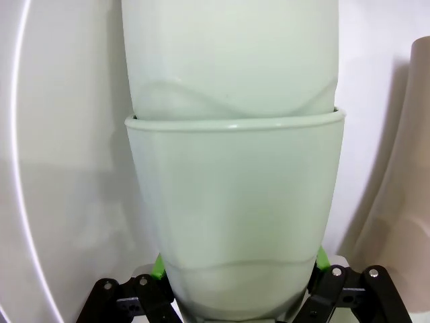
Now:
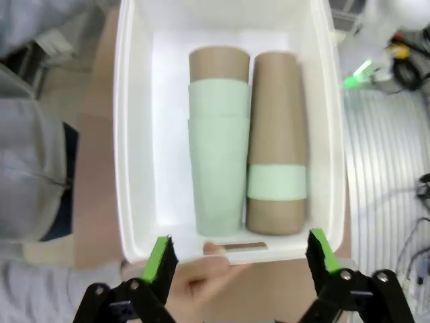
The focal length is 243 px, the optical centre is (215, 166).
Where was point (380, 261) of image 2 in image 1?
out of view
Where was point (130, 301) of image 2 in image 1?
on the gripper
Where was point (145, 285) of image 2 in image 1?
on the gripper
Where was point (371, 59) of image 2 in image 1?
out of view
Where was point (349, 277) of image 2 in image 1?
on the gripper
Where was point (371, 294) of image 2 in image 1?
on the gripper
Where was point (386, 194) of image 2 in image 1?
out of view
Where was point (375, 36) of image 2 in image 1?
out of view
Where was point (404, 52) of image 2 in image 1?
out of view
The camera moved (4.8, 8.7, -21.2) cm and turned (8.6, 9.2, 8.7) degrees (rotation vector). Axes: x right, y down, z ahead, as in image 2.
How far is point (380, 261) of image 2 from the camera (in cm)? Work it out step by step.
In image 1: out of view, so can't triangulate
Depth by eye ≈ 54.8 cm
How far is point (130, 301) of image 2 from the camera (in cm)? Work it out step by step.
In image 1: it moves with the camera, so can't triangulate
Depth by eye ≈ 8.6 cm
